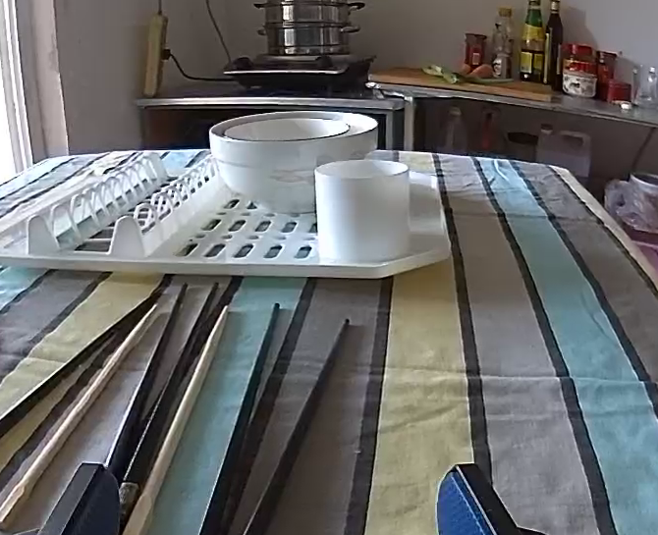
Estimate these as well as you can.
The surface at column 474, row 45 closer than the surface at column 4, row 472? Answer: No.
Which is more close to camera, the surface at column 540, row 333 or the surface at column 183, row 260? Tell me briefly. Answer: The surface at column 540, row 333, it seems.
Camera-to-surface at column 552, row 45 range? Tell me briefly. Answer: Maybe 1.58 metres.
